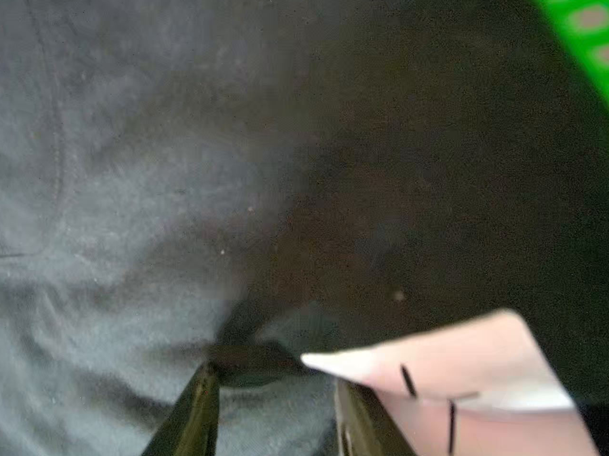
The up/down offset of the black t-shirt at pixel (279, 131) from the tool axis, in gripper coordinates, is 6cm up.
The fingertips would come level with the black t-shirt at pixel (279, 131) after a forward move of 2cm.
